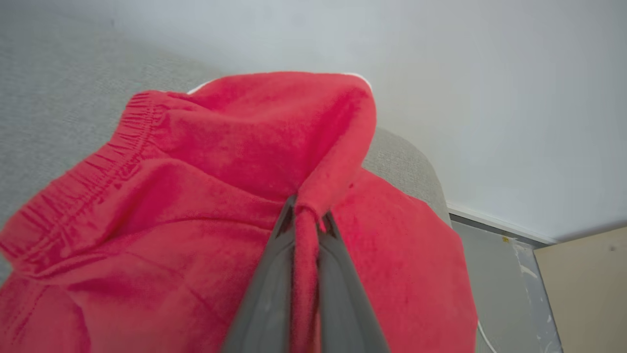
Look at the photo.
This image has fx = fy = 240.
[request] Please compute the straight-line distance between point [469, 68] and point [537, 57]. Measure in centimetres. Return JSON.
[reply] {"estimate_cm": 8.4}
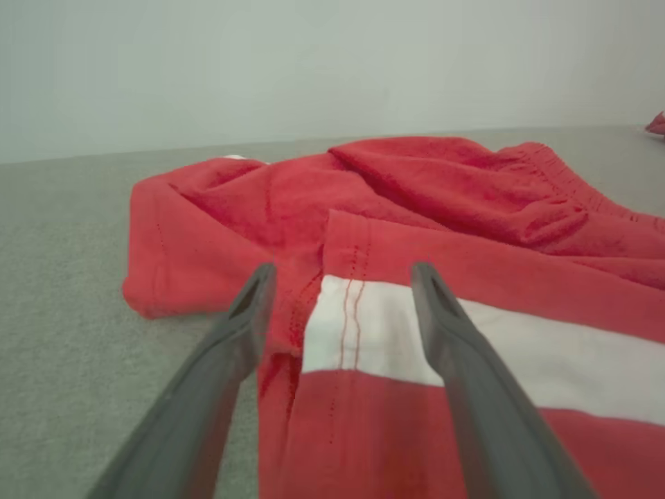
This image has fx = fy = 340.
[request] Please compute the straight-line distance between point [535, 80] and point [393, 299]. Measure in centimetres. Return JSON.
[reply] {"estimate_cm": 59.8}
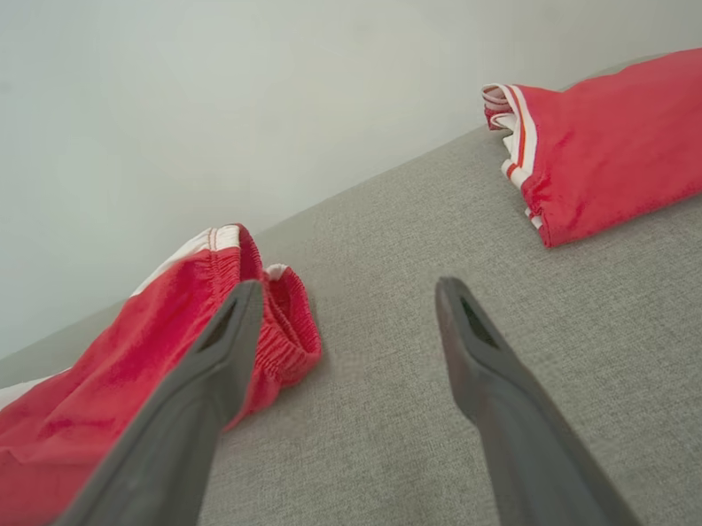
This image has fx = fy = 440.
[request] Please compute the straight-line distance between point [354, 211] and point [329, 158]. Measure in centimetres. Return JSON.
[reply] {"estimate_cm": 23.0}
